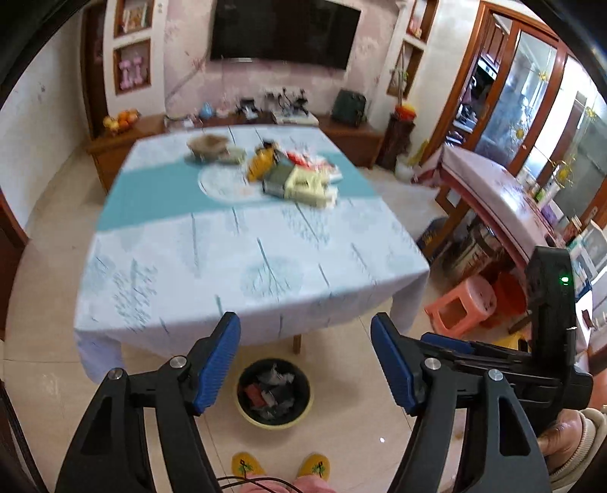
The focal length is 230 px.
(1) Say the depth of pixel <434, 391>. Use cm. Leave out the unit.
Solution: 6.0
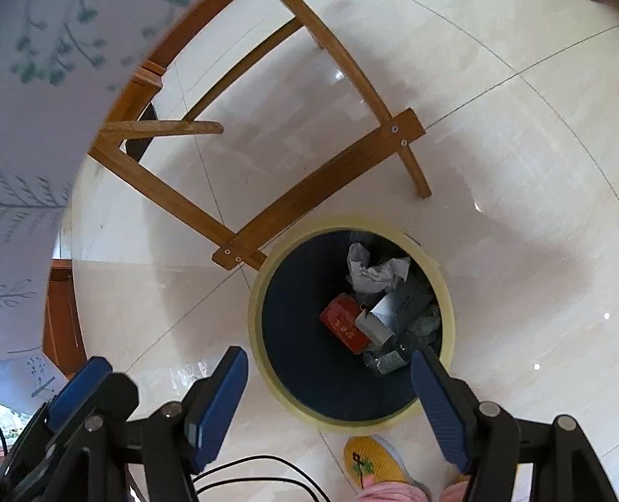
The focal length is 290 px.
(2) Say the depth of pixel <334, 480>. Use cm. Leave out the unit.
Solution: 51.3
